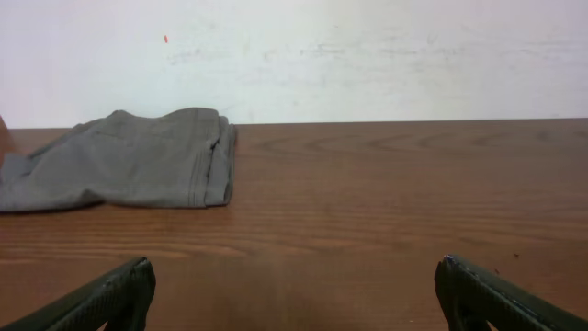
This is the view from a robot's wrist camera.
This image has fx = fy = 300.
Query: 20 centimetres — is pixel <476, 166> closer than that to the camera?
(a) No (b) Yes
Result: (a)
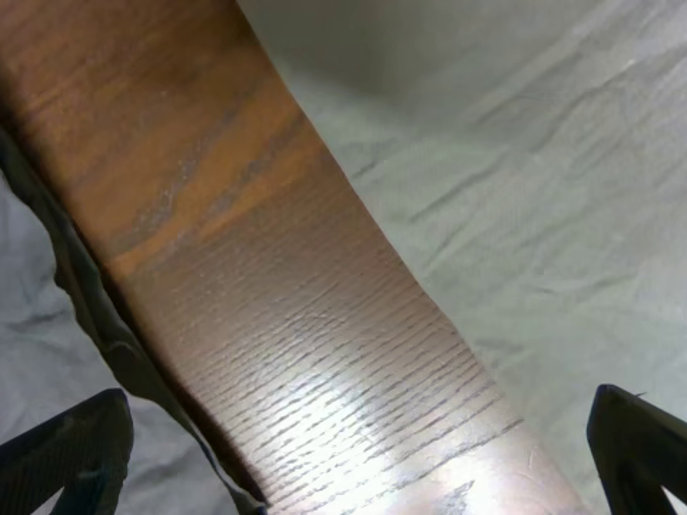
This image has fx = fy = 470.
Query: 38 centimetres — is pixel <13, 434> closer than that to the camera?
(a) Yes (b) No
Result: (a)
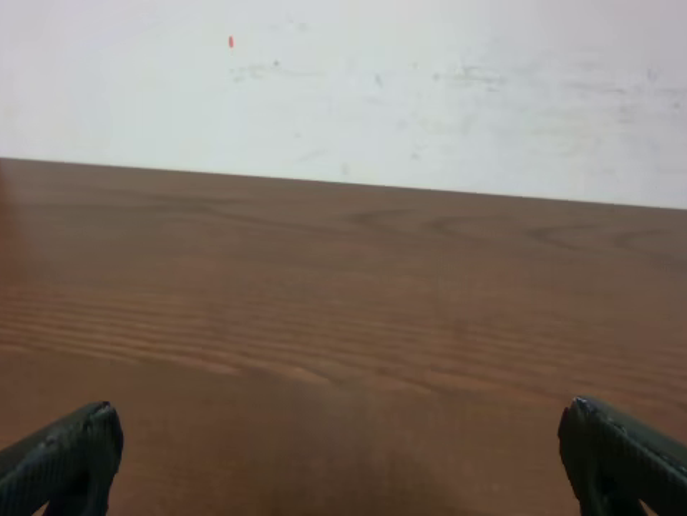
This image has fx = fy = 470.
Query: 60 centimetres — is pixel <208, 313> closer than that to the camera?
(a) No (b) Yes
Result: (b)
